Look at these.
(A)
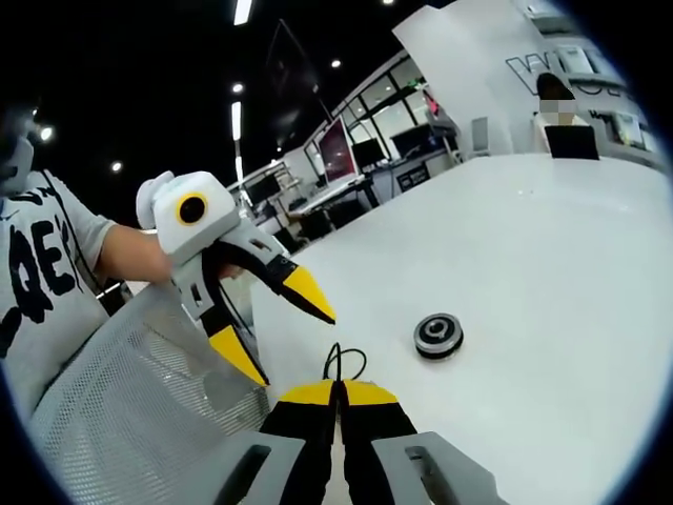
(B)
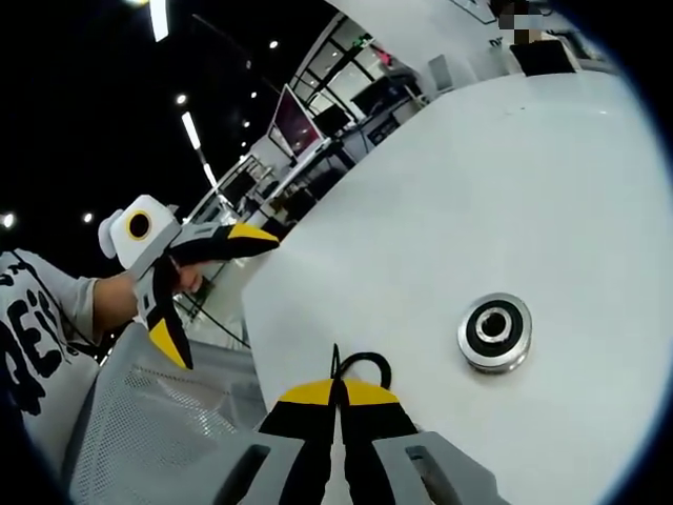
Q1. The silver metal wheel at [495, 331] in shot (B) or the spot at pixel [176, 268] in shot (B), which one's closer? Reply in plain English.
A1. Comparing the spot at pixel [176, 268] in shot (B) and the silver metal wheel at [495, 331] in shot (B), the smaller distance from the camera belongs to the silver metal wheel at [495, 331] in shot (B).

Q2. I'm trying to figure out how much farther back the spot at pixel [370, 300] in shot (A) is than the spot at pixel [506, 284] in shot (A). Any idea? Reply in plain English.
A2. The spot at pixel [370, 300] in shot (A) is farther from the camera than the spot at pixel [506, 284] in shot (A) by 0.097 m.

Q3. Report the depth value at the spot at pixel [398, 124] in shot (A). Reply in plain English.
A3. The distance from the camera to the spot at pixel [398, 124] in shot (A) is 3.110 m.

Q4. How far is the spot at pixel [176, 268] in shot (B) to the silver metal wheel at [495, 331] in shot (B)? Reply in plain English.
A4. The distance separating the spot at pixel [176, 268] in shot (B) and the silver metal wheel at [495, 331] in shot (B) is roughly 0.287 m.

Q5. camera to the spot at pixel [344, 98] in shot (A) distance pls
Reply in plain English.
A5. From the lens, the spot at pixel [344, 98] in shot (A) is about 3.223 m away.

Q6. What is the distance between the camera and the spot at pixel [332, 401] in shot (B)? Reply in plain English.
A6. Measured from the camera, the spot at pixel [332, 401] in shot (B) is 0.078 m away.

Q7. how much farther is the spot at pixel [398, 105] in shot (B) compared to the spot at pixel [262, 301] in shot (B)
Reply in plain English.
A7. From the viewpoint, the spot at pixel [398, 105] in shot (B) is farther than the spot at pixel [262, 301] in shot (B) by approximately 1.307 m.

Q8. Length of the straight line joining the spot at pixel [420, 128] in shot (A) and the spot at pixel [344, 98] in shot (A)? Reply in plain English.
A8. A string stretched from the spot at pixel [420, 128] in shot (A) to the spot at pixel [344, 98] in shot (A) would measure 1.653 m.

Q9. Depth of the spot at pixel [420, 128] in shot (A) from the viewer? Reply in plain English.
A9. The spot at pixel [420, 128] in shot (A) has a depth from the camera of 2.628 m.

